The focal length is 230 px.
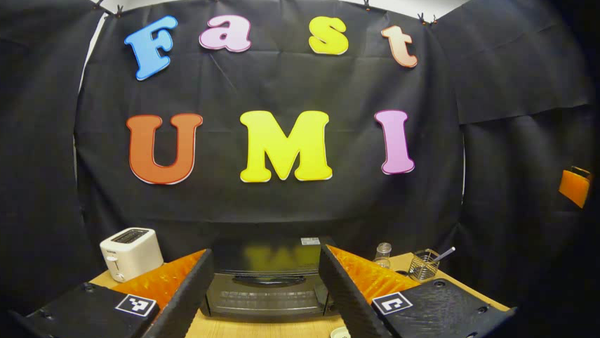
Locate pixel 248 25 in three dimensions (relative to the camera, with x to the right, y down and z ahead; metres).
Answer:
(-0.192, -0.669, 0.731)

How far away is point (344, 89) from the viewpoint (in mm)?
824

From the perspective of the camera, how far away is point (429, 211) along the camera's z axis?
2.678 ft

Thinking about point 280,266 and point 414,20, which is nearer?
point 280,266

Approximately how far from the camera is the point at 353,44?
817mm

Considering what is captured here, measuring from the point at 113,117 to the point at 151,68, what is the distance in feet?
0.893

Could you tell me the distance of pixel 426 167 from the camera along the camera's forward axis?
824mm

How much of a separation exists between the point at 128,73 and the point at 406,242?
1397 mm

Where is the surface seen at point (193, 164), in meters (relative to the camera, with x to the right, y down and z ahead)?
(-0.369, -0.016, 0.717)

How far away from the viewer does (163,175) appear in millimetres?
688

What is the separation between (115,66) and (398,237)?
1.428 meters

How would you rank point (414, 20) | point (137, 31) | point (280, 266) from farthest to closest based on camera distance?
point (414, 20) → point (137, 31) → point (280, 266)

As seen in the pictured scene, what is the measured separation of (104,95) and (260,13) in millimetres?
768

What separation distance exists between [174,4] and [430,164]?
4.559 feet

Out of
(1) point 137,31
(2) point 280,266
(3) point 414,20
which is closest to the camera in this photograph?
(2) point 280,266

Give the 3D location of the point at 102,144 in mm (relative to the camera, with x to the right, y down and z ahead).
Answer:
(-730, -91, 595)

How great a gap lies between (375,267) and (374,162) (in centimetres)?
74.2

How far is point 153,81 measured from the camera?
0.668 m

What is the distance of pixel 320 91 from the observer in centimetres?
80.6

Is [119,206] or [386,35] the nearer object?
[119,206]

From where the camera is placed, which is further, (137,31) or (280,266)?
(137,31)

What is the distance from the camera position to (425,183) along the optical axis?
0.824m

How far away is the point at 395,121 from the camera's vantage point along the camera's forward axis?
32.03 inches
